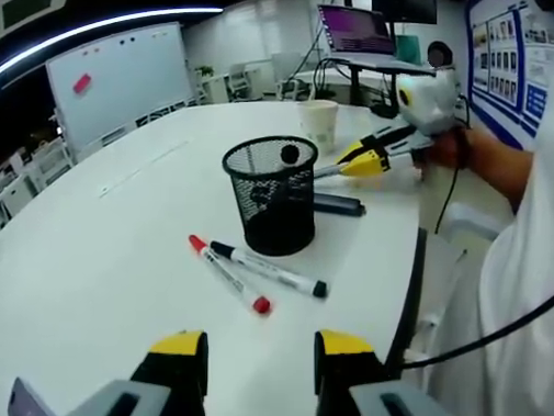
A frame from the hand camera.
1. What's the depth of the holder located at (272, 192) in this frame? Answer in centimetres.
19.1 cm.
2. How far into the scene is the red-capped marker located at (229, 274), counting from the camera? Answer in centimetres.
20.8 cm.
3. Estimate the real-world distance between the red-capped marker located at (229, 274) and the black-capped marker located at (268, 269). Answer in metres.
0.037 m.
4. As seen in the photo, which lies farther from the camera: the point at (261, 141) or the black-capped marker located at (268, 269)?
The point at (261, 141).
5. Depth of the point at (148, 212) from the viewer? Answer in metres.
0.335 m.
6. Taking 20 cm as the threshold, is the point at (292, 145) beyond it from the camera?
Yep.
